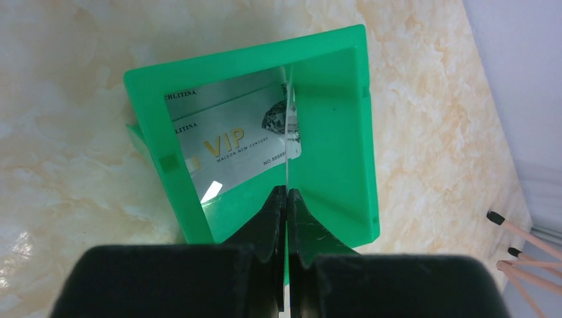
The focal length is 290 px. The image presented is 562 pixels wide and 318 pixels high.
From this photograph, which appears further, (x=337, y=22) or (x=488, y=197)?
(x=488, y=197)

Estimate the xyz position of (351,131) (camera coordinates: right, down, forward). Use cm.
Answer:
(4.0, -1.7, 17.4)

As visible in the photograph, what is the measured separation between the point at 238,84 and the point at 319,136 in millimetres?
65

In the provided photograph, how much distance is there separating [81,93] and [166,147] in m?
0.083

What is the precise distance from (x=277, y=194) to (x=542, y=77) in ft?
1.465

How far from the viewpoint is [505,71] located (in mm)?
406

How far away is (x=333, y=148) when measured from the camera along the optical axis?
19.3cm

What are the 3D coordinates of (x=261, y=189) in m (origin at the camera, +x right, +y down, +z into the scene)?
(-0.019, 0.023, 0.221)

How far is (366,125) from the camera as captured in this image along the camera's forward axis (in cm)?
16.8

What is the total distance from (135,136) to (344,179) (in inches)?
5.27

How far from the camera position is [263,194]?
0.734 feet

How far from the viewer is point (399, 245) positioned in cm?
38.5

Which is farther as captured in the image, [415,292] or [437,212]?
[437,212]

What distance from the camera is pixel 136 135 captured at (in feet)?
0.525

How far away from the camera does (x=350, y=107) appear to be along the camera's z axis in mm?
168

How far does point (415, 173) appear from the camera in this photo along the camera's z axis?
36.7 cm

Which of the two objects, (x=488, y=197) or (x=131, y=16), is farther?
(x=488, y=197)
